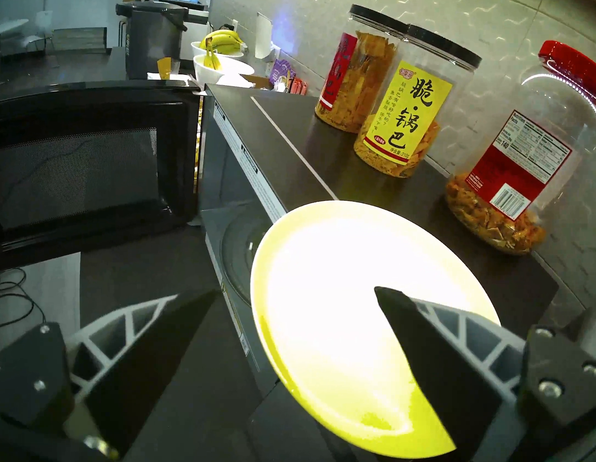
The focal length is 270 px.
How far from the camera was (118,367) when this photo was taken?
6.2 cm

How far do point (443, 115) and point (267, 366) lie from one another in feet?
1.290

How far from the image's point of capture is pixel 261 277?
0.159 metres

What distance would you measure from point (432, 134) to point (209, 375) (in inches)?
18.16

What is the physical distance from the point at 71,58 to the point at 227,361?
504.0 centimetres

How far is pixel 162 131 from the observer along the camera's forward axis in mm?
407

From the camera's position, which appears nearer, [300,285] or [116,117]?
[300,285]

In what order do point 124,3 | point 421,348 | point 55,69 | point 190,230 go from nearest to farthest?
point 421,348, point 190,230, point 124,3, point 55,69

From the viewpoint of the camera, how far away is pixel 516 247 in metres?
0.278

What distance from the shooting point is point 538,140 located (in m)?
0.217

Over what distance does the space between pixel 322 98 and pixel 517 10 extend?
336 millimetres

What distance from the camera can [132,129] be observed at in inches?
14.82

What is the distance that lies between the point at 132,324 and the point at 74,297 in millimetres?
1529

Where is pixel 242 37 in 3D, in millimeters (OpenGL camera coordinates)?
(-251, 884, -1114)

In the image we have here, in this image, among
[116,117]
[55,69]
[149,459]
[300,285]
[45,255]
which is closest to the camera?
[300,285]

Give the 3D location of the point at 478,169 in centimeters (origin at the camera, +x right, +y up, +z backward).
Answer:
(20.3, 6.8, -28.0)

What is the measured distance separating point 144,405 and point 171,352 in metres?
0.019

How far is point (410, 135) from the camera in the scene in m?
0.308

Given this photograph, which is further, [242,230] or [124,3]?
[124,3]

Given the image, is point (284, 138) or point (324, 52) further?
point (324, 52)

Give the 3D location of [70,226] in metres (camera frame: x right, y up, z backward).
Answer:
(-0.400, 0.006, -0.417)

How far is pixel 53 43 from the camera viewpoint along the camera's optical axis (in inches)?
116.05

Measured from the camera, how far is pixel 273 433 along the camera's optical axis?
0.823 feet
